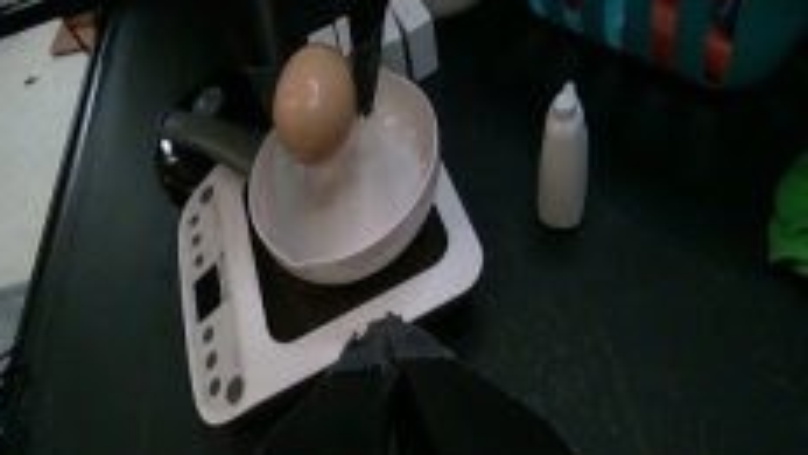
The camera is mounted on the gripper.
Tell me the width of the white bottle near x=564, y=148 in the real world. Round it. Spell it out. -> Two centimetres.
Depth of the white kitchen scale near x=239, y=351 from the viewer? Round it. Spell it out. -> Thirty-one centimetres.
Is the egg near x=316, y=99 or is the white bottle near x=564, y=148 the farther one from the camera? -> The white bottle.
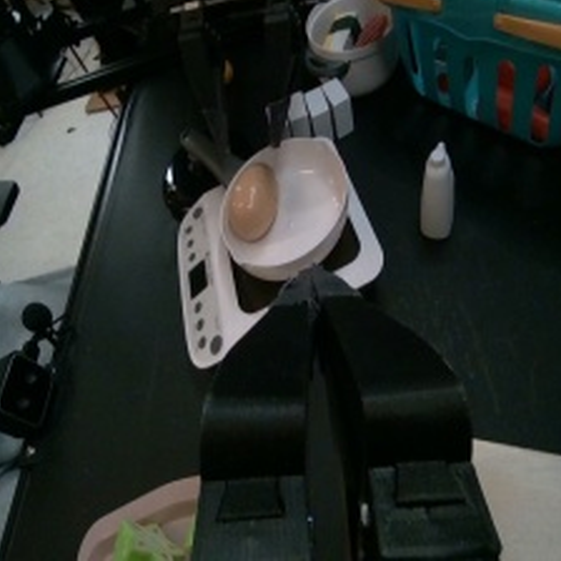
Tell me the width of the egg near x=251, y=211 in the real world. Round it. Spell it out. -> Four centimetres.
Depth of the white kitchen scale near x=216, y=311 from the viewer? Round it. Spell it out. -> Thirty-three centimetres.
